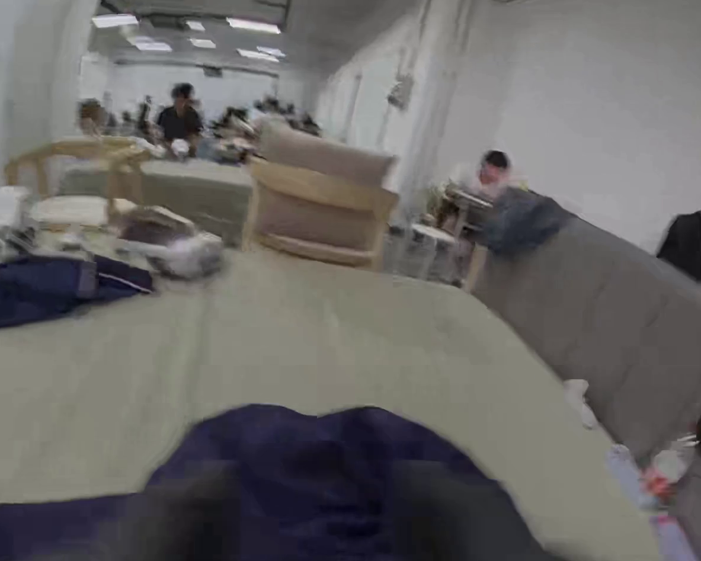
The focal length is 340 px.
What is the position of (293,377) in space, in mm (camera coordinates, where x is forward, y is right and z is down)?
(476, -83, 142)

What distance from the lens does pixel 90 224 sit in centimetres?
80.4

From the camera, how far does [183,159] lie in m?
2.177

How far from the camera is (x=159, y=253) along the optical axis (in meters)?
0.657

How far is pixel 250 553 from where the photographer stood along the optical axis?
206 millimetres

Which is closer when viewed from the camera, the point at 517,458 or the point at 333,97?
the point at 517,458

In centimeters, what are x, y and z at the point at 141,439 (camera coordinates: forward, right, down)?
(29.2, -22.9, 17.0)

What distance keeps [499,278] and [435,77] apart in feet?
10.342

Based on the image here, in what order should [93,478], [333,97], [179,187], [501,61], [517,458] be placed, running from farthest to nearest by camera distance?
1. [333,97]
2. [501,61]
3. [179,187]
4. [517,458]
5. [93,478]

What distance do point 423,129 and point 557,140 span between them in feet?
4.968

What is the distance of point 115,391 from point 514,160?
10.786 ft

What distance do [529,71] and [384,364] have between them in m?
3.426

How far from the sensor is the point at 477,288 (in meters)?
1.097

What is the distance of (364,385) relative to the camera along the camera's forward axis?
51.0 cm

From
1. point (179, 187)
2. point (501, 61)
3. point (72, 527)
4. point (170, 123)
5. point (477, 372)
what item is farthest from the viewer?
point (501, 61)

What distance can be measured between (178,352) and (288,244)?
809 mm

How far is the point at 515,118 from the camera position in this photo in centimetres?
278.8

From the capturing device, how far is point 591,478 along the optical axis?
43.0cm

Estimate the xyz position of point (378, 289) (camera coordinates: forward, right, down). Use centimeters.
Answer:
(91.2, 7.7, 2.3)

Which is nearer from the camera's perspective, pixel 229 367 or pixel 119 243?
pixel 229 367

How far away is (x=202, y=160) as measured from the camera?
7.339 ft

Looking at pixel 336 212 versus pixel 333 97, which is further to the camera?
pixel 333 97

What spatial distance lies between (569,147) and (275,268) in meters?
2.512
